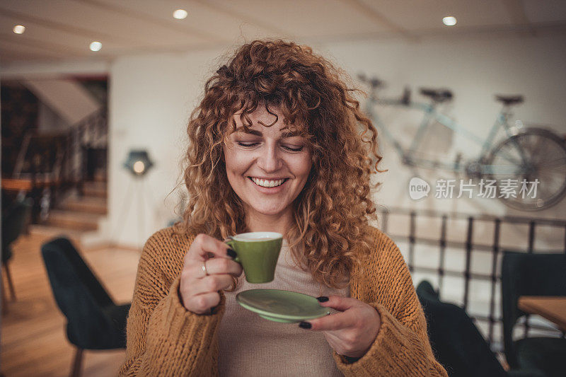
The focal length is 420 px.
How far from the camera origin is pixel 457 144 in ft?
13.0

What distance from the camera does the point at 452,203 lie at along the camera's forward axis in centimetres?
393

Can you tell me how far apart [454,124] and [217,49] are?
8.99 feet

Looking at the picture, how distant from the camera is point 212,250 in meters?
0.69

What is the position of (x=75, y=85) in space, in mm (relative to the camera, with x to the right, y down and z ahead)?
(-3676, -1829, 7441)

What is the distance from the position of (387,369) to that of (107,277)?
14.1 feet

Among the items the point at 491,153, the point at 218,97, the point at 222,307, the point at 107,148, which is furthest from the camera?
the point at 107,148

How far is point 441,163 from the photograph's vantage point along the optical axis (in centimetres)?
398

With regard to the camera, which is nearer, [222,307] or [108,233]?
[222,307]

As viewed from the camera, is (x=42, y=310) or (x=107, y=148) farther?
(x=107, y=148)

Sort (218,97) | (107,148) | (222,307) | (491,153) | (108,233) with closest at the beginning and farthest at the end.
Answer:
(222,307) → (218,97) → (491,153) → (108,233) → (107,148)

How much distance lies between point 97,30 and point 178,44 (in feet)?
2.87

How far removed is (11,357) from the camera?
2.62 metres

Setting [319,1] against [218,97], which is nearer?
[218,97]

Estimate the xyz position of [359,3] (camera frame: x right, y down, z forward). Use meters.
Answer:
(0.58, -1.40, 3.19)

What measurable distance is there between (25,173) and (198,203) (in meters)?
8.73

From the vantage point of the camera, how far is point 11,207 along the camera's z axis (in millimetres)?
3521

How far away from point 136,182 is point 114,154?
0.57 metres

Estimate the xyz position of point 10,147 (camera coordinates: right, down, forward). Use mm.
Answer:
(-5378, -809, 8289)

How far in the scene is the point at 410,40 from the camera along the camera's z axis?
4.07m

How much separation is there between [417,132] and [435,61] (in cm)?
69

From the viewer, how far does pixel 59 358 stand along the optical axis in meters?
2.66

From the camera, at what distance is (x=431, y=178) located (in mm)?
4105
